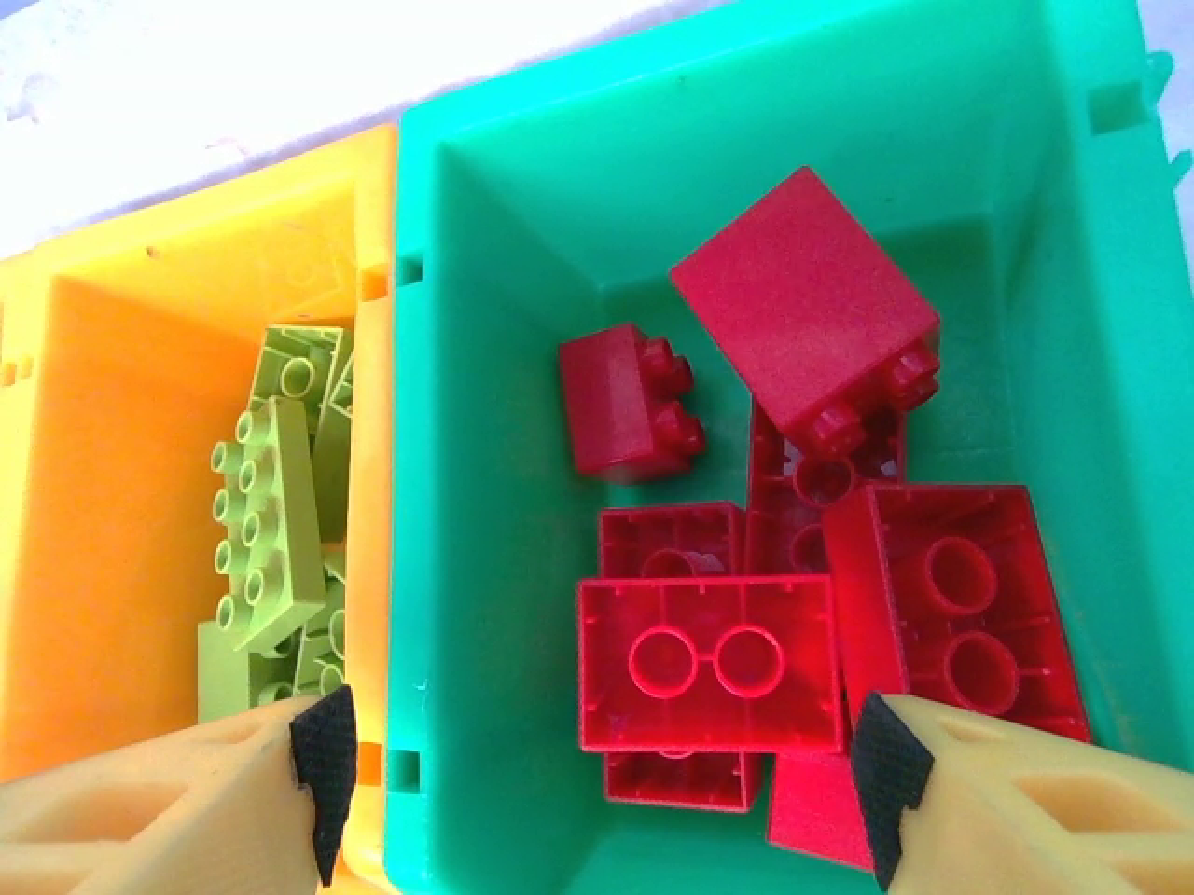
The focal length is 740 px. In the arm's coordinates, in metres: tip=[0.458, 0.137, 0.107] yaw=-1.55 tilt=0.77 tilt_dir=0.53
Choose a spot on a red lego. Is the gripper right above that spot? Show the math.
Red lego: pixel (814, 316)
Going straight down, the gripper lands at: (718, 690)
Offset right in the image ≈ 0.024 m
Offset up in the image ≈ 0.065 m
Image right, in the arm's axes = (cos(yaw), sin(yaw)) = (cos(-1.55), sin(-1.55)) = (0.021, -1.000)
Image up, in the arm's axes = (-sin(yaw), cos(yaw)) = (1.000, 0.021)
Move = offset right × image right + offset up × image up = 0.024 × (0.021, -1.000) + 0.065 × (1.000, 0.021) = (0.066, -0.023) m
New position = tip + move = (0.458, 0.137) + (0.066, -0.023) = (0.524, 0.114) m
Distance to move = √(0.066² + (-0.023)²) = 0.070 m
Lined up (within 0.02 m)? 0.070 ≥ 0.02, so no
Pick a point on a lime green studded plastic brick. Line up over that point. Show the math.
Lime green studded plastic brick: pixel (271, 558)
Going straight down, the gripper lands at: (718, 690)
Offset right in the image ≈ -0.114 m
Offset up in the image ≈ 0.027 m
Image right, in the arm's axes = (cos(yaw), sin(yaw)) = (cos(-1.55), sin(-1.55)) = (0.021, -1.000)
Image up, in the arm's axes = (-sin(yaw), cos(yaw)) = (1.000, 0.021)
Move = offset right × image right + offset up × image up = -0.114 × (0.021, -1.000) + 0.027 × (1.000, 0.021) = (0.025, 0.115) m
New position = tip + move = (0.458, 0.137) + (0.025, 0.115) = (0.483, 0.252) m
Distance to move = √(0.025² + 0.115²) = 0.118 m
Lined up already (within 0.02 m)? 0.118 ≥ 0.02, so no
